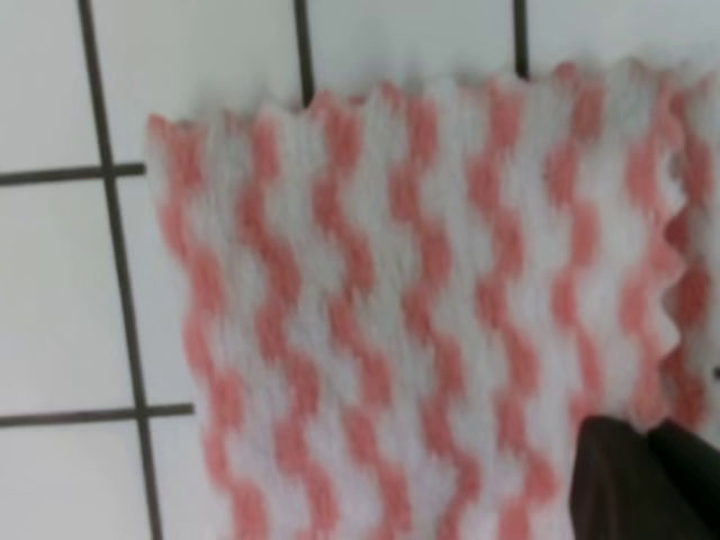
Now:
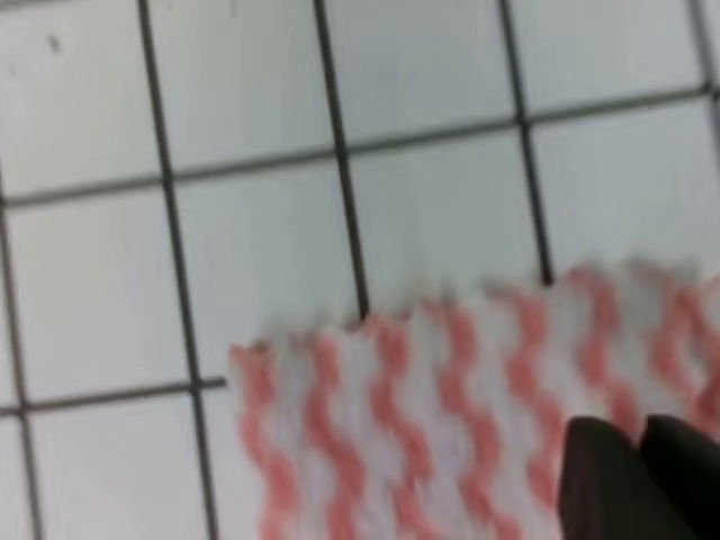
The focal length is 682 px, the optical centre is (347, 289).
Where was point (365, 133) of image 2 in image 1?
out of view
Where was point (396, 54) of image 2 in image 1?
out of view
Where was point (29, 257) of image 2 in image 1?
out of view
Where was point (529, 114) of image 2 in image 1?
out of view
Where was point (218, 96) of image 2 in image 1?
out of view
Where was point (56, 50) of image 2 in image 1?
out of view
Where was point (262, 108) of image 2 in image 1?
out of view
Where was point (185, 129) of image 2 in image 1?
out of view
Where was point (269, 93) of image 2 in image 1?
out of view
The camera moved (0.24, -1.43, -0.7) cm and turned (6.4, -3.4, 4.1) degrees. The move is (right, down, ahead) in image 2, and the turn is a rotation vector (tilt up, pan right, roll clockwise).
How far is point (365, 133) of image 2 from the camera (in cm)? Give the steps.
In image 1: out of view, so can't triangulate
Depth by eye ≈ 14.8 cm
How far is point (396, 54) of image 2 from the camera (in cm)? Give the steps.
In image 1: out of view, so can't triangulate
Depth by eye ≈ 14.7 cm
